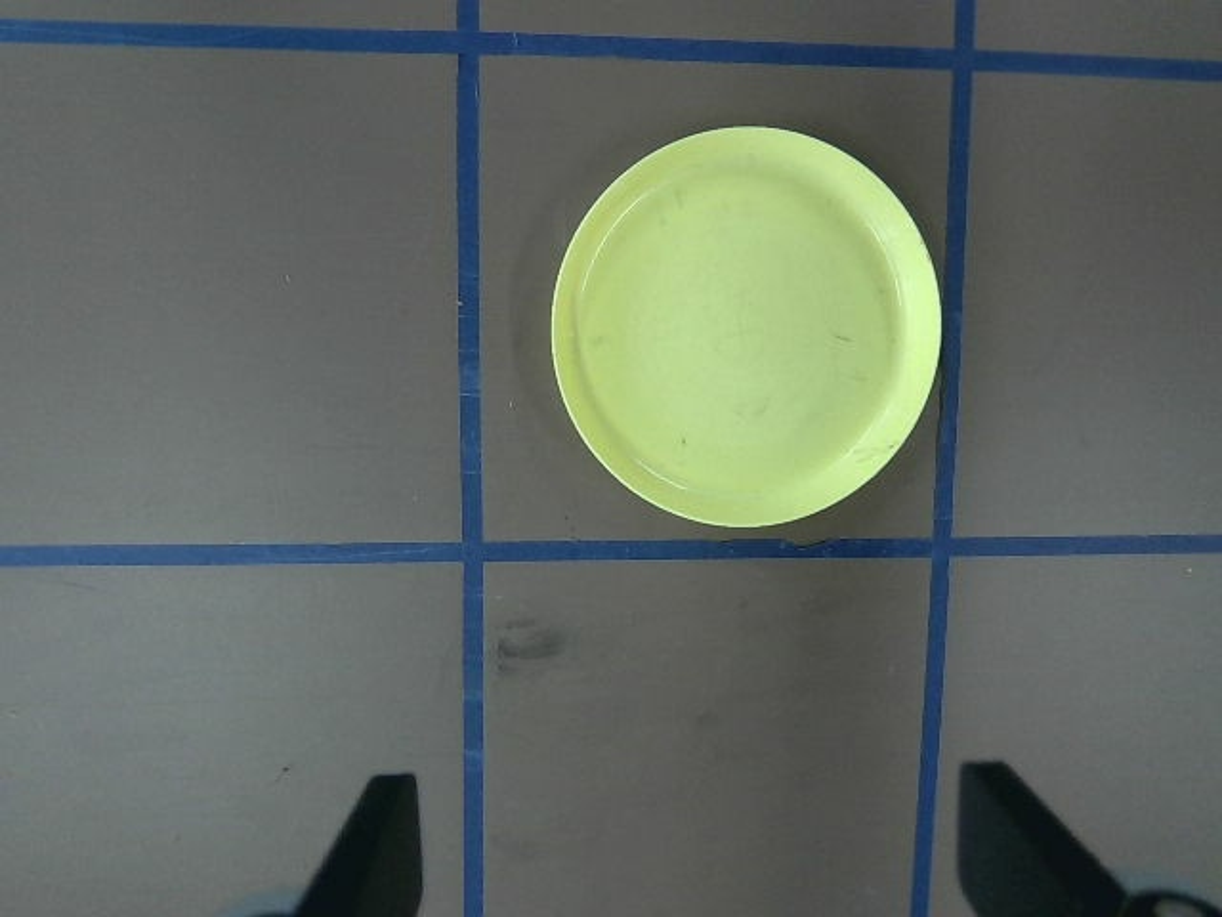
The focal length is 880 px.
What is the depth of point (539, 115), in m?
0.414
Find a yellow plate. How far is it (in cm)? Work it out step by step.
Location: (745, 306)
Edge pixels: (745, 128), (745, 526)
Size in the image = 526 - 128 = 398 px
True size: about 18.8 cm
Distance from the camera = focal length * true size / size in the image = 880 * 18.8 / 398 = 41.6 cm
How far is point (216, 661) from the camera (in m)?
0.432
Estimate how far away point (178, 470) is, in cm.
42.0
